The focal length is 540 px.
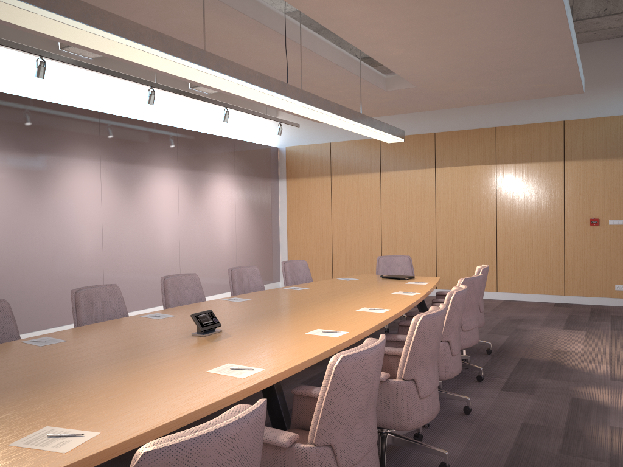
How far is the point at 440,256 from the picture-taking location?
1001 centimetres

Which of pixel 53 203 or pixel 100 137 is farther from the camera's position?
pixel 100 137

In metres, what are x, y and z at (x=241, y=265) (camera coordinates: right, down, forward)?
(-1.37, 0.62, 10.51)

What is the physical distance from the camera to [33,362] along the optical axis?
2.83 m

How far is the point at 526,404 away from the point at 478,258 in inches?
224

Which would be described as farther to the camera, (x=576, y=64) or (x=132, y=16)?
(x=576, y=64)

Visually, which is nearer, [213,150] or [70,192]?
[70,192]

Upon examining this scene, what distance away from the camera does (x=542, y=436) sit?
3.60 meters

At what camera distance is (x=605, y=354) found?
18.7ft

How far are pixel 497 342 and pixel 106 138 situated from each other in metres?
5.91

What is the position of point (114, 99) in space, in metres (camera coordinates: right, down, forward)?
(-3.01, -2.05, 8.25)

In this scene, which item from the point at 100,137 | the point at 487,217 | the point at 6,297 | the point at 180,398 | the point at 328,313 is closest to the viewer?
the point at 180,398

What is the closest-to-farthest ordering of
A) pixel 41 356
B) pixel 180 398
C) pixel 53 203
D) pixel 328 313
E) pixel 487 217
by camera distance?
pixel 180 398
pixel 41 356
pixel 328 313
pixel 53 203
pixel 487 217

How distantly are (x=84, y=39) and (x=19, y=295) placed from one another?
4.87 metres

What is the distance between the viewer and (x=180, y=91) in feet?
23.6

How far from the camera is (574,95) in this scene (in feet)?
29.0

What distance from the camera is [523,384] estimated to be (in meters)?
4.72

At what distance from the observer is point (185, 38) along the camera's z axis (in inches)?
188

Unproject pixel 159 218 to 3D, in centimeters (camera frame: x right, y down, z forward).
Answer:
(-242, -24, 862)

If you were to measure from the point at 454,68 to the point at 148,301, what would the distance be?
5606mm

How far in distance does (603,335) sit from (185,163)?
670cm

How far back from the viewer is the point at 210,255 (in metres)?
9.70

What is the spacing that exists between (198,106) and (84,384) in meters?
8.14
